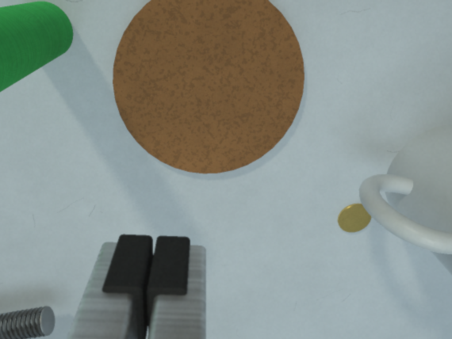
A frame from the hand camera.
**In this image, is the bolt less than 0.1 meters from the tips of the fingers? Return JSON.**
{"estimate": false}

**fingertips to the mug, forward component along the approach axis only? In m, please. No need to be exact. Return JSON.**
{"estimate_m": 0.10}

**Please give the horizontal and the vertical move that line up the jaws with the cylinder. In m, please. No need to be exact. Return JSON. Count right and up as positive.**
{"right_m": -0.05, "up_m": 0.05}

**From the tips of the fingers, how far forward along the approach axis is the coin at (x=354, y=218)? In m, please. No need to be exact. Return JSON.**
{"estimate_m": 0.13}

